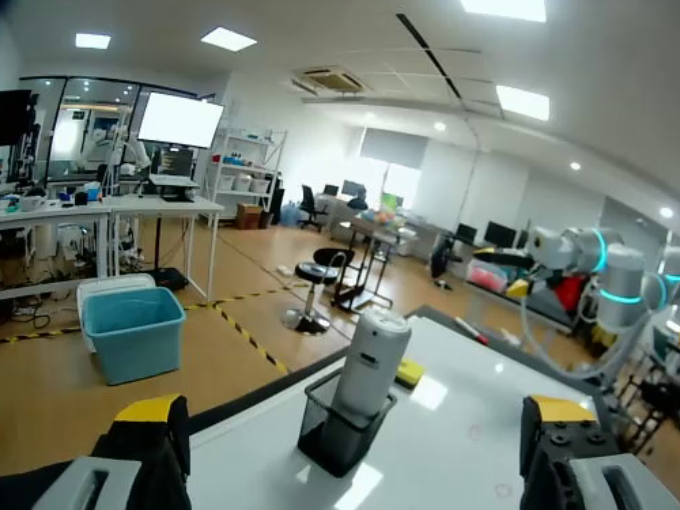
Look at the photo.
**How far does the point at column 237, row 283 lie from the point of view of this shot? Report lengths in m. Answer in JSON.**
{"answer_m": 2.508}

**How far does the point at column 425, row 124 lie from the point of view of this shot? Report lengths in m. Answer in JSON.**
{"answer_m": 4.409}

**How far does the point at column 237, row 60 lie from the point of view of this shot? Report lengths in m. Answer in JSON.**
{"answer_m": 3.368}

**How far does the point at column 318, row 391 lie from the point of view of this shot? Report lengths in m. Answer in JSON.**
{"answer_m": 0.276}

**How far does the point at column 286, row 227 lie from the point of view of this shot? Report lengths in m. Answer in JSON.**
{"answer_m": 5.212}

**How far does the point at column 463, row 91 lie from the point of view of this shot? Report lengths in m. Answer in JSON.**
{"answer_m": 2.898}

